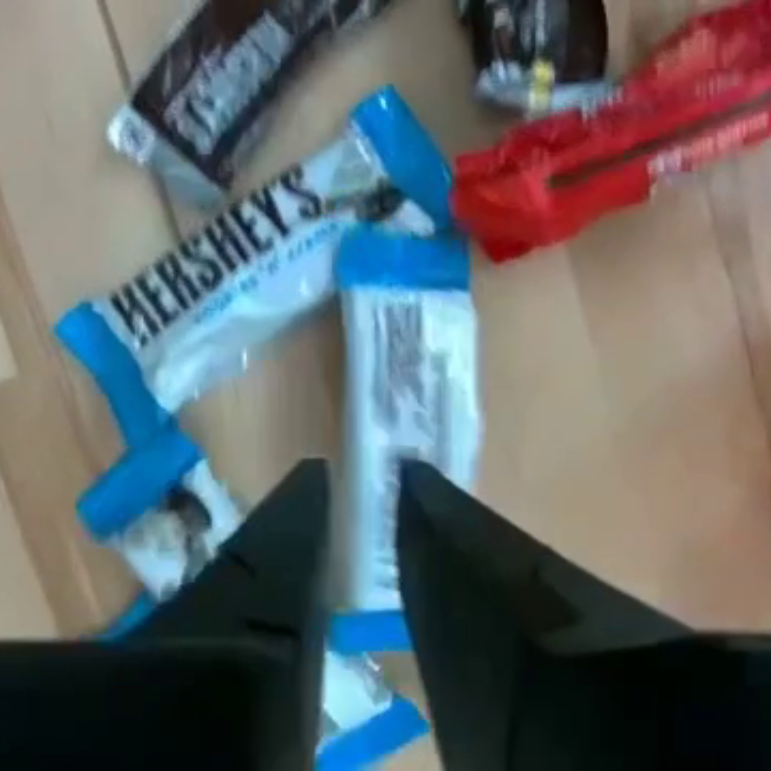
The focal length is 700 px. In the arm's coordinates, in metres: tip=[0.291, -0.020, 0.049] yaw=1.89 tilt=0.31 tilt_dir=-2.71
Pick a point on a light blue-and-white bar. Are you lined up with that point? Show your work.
Light blue-and-white bar: pixel (392, 437)
Going straight down, the gripper lands at: (368, 457)
Error right in the picture: about 0.005 m
Error up in the picture: about 0.005 m
Picture right, in the arm's axes = (cos(yaw), sin(yaw)) = (cos(1.89), sin(1.89)) = (-0.314, 0.949)
Picture up, in the arm's axes = (-sin(yaw), cos(yaw)) = (-0.949, -0.314)
Move = error right * picture right + error up * picture up = 0.005 * (-0.314, 0.949) + 0.005 * (-0.949, -0.314) = (-0.006, 0.003) m
New position = tip + move = (0.291, -0.020) + (-0.006, 0.003) = (0.285, -0.017) m
Length of the move = sqrt((-0.006)^2 + 0.003^2) = 0.007 m
Lined up (within 0.02 m)? 0.007 < 0.02, so yes
